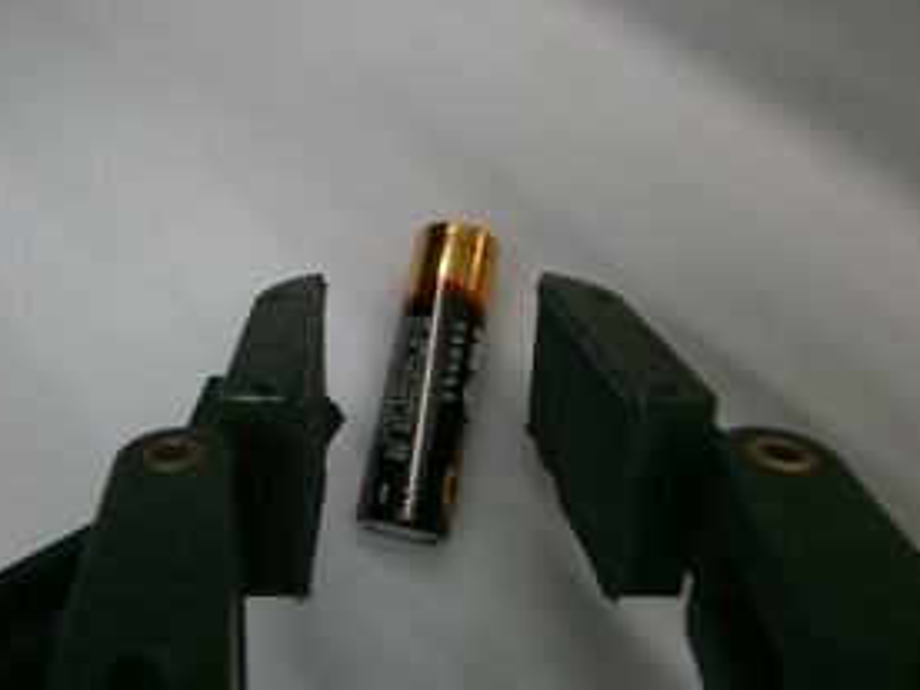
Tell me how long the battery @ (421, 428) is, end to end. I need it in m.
Roughly 0.045 m.
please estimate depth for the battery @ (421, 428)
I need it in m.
Approximately 0.100 m.
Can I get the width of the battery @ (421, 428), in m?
Maybe 0.011 m.
